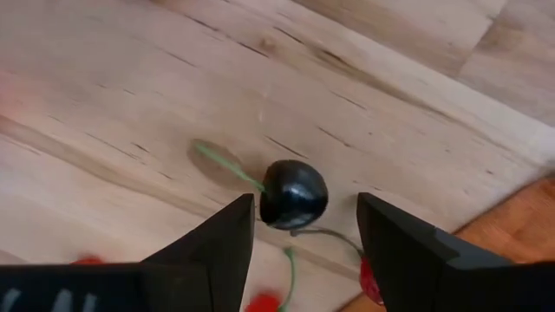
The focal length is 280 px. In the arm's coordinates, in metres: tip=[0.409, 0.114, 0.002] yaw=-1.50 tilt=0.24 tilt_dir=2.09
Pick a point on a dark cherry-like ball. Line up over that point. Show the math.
Dark cherry-like ball: at (293, 194)
Spot straight below the gripper: (310, 204)
Gap right in the image ~ -0.005 m
Gap up in the image ~ 0.009 m
Image right, in the arm's axes = (cos(yaw), sin(yaw)) = (cos(-1.50), sin(-1.50)) = (0.071, -0.997)
Image up, in the arm's axes = (-sin(yaw), cos(yaw)) = (0.997, 0.071)
Move = gap right * image right + gap up * image up = -0.005 * (0.071, -0.997) + 0.009 * (0.997, 0.071) = (0.009, 0.006) m
New position = tip + move = (0.409, 0.114) + (0.009, 0.006) = (0.418, 0.120) m
Distance to move = sqrt(0.009**2 + 0.006**2) = 0.011 m
Lined up already (within 0.02 m)? 0.011 < 0.02, so yes
